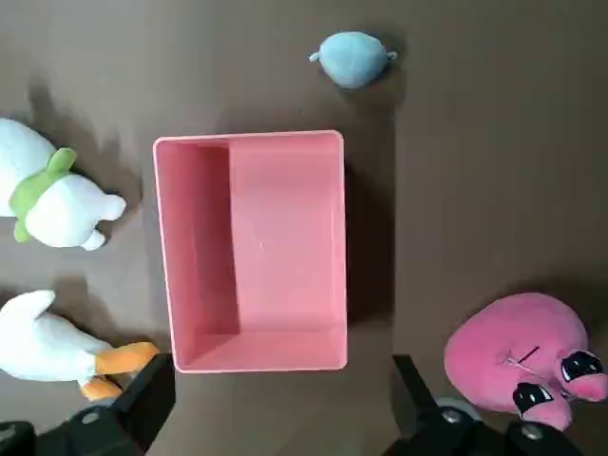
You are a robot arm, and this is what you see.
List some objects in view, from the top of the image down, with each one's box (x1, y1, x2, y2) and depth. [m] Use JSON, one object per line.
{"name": "small blue plush toy", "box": [310, 31, 397, 89], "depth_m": 0.480}
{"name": "white plush toy", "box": [0, 119, 126, 251], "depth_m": 0.488}
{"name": "pink plastic box", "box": [154, 131, 347, 372], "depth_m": 0.578}
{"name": "white plush toy", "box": [0, 290, 159, 400], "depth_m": 0.545}
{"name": "pink plush toy", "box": [445, 294, 608, 430], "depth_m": 0.462}

